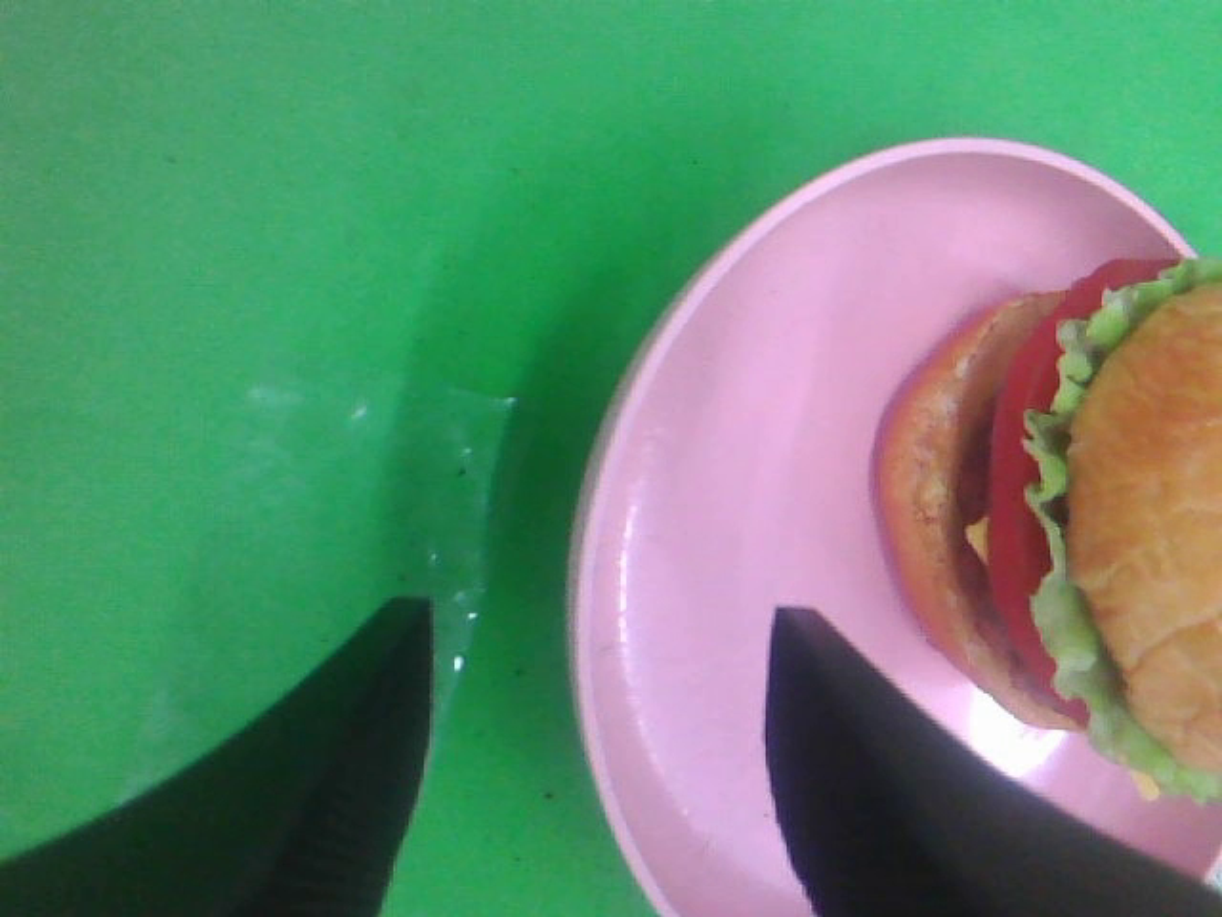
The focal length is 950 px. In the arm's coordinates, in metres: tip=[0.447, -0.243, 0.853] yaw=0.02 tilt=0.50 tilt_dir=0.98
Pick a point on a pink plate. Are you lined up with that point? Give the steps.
Pink plate: pixel (745, 497)
Going straight down, the gripper lands at: (474, 581)
Offset right in the image ~ 0.064 m
Offset up in the image ~ 0.018 m
Image right, in the arm's axes = (cos(yaw), sin(yaw)) = (cos(0.02), sin(0.02)) = (1.000, 0.020)
Image up, in the arm's axes = (-sin(yaw), cos(yaw)) = (-0.020, 1.000)
Move = offset right * image right + offset up * image up = 0.064 * (1.000, 0.020) + 0.018 * (-0.020, 1.000) = (0.064, 0.019) m
Target = tip + move = (0.447, -0.243) + (0.064, 0.019) = (0.511, -0.224) m
Distance to move = sqrt(0.064**2 + 0.019**2) = 0.067 m
Lined up (within 0.02 m)? 0.067 >= 0.02, so no
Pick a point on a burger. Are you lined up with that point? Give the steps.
Burger: pixel (1089, 554)
Going straight down, the gripper lands at: (474, 581)
Offset right in the image ~ 0.113 m
Offset up in the image ~ 0.008 m
Image right, in the arm's axes = (cos(yaw), sin(yaw)) = (cos(0.02), sin(0.02)) = (1.000, 0.020)
Image up, in the arm's axes = (-sin(yaw), cos(yaw)) = (-0.020, 1.000)
Move = offset right * image right + offset up * image up = 0.113 * (1.000, 0.020) + 0.008 * (-0.020, 1.000) = (0.113, 0.010) m
Target = tip + move = (0.447, -0.243) + (0.113, 0.010) = (0.560, -0.233) m
Distance to move = sqrt(0.113**2 + 0.010**2) = 0.113 m
Lined up (within 0.02 m)? 0.113 >= 0.02, so no
